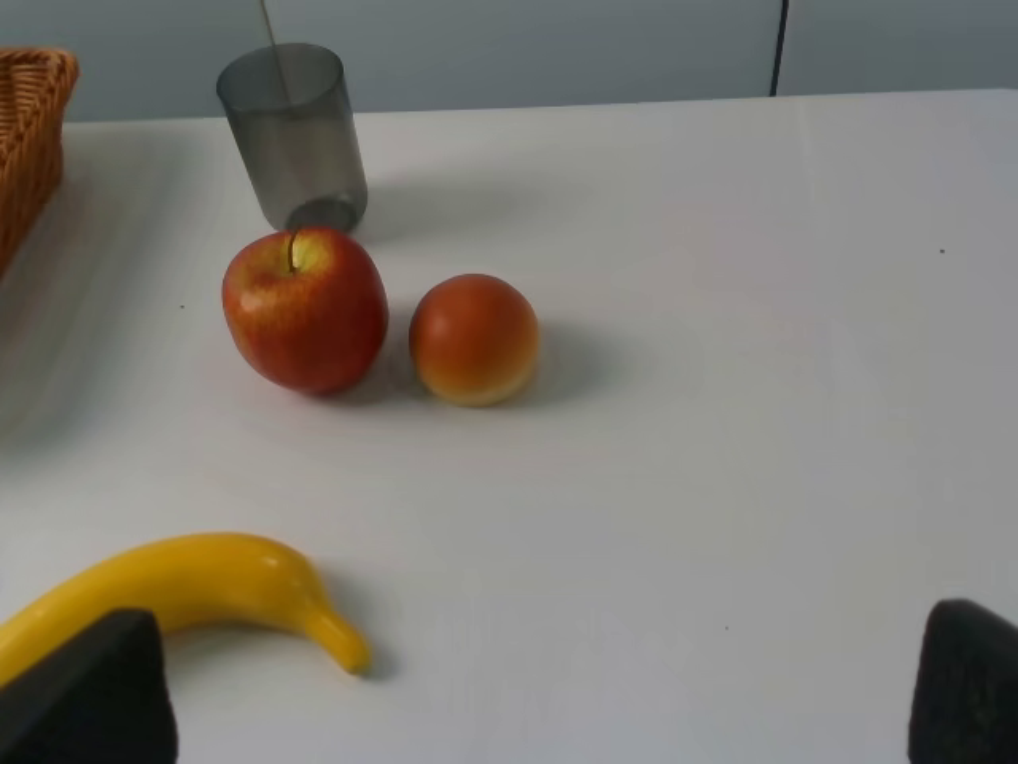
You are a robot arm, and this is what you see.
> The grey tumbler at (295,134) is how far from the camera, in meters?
0.52
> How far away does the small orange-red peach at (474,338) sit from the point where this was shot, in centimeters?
45
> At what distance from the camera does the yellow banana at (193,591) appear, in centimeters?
39
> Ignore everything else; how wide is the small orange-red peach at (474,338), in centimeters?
6
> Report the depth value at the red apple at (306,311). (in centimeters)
45
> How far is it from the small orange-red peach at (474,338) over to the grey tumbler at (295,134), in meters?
0.16
